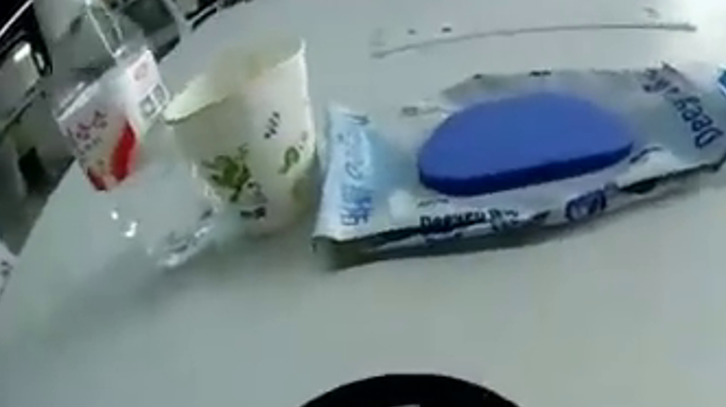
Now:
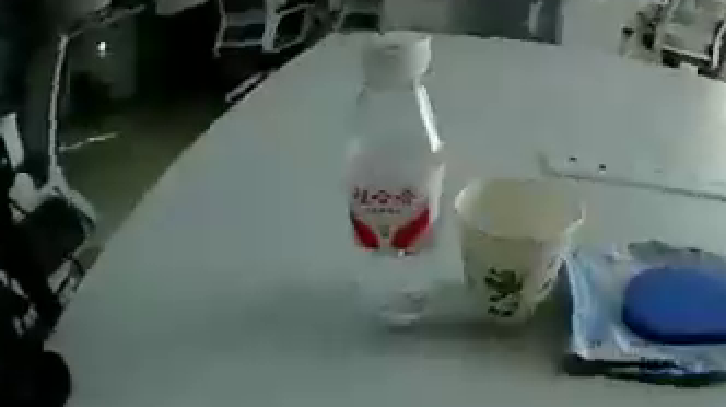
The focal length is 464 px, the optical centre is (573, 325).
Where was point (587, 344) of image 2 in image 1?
[344, 220]
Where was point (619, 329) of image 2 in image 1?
[407, 191]
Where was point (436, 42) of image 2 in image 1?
out of view
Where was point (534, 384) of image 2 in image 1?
[291, 291]
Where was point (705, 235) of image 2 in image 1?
[572, 62]
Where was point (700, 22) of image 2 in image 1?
out of view
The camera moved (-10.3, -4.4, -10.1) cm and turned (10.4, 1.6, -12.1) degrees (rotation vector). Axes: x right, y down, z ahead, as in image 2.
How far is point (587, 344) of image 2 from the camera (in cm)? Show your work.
In image 1: (344, 220)
Lens distortion: too large to triangulate
Depth by eye: about 28.7 cm
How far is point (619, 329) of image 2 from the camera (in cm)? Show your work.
In image 1: (407, 191)
Lens distortion: too large to triangulate
Depth by eye: about 30.9 cm
